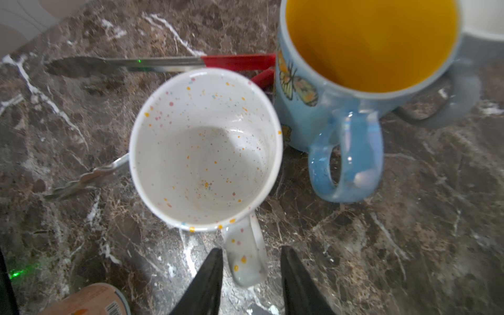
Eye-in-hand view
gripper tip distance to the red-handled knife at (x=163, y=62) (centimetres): 22
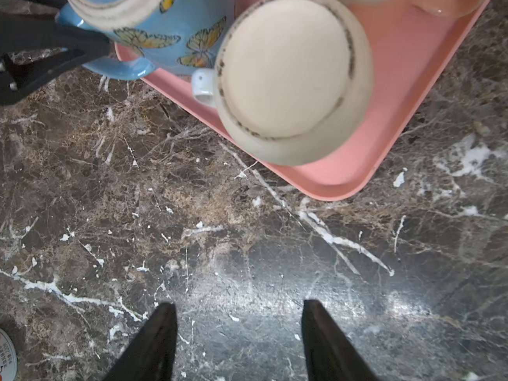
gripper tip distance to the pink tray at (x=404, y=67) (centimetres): 20
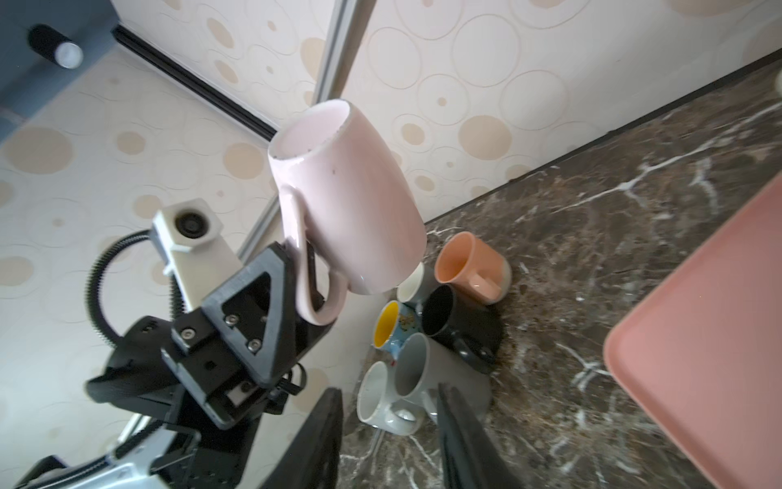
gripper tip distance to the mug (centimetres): 9
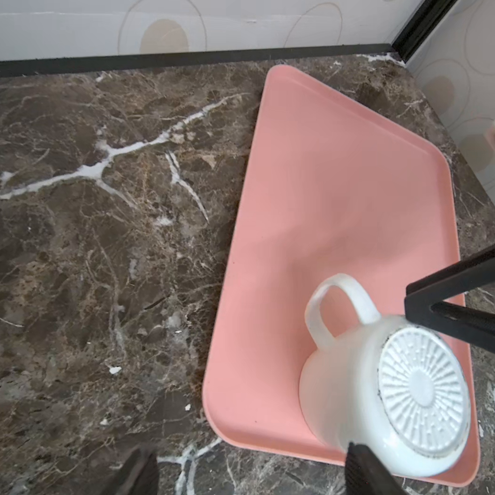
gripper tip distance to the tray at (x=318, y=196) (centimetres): 29
